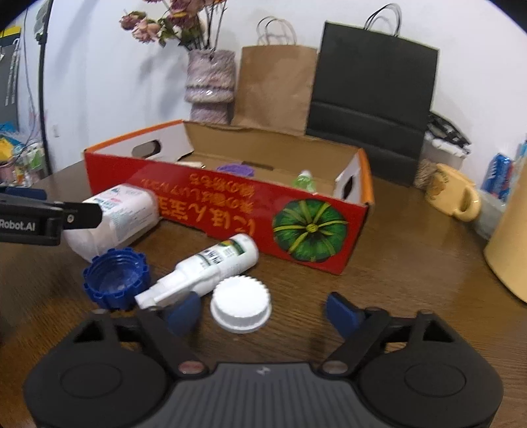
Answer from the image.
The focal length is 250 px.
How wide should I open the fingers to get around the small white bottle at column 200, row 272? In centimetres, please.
2.8 centimetres
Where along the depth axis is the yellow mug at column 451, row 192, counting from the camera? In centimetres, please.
36.0 centimetres
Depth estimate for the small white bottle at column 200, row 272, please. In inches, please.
6.3 inches
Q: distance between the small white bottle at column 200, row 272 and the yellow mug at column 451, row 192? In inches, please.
18.0 inches
